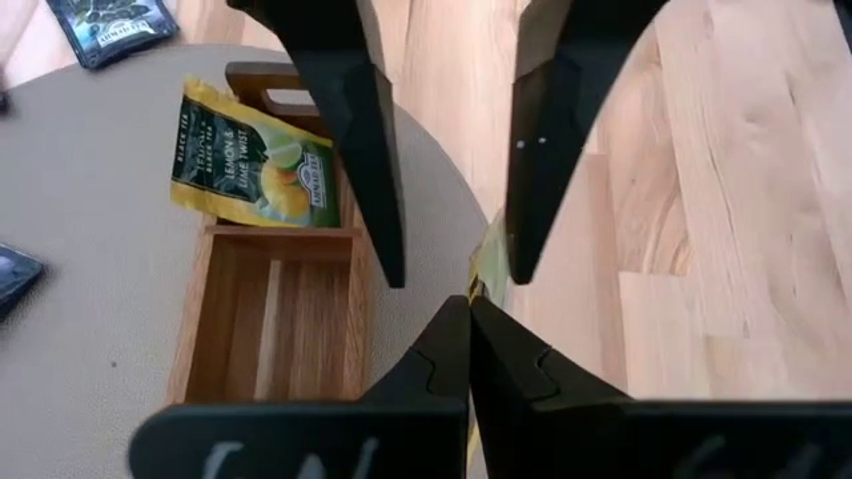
Question: Find the true width of the yellow-green tea sachet at (253, 173). Use centimetres.
Answer: approximately 8.0 centimeters

Question: Estimate the distance between the camera and the yellow-green tea sachet at (253, 173). Use centimetres.
Answer: approximately 20.4 centimeters

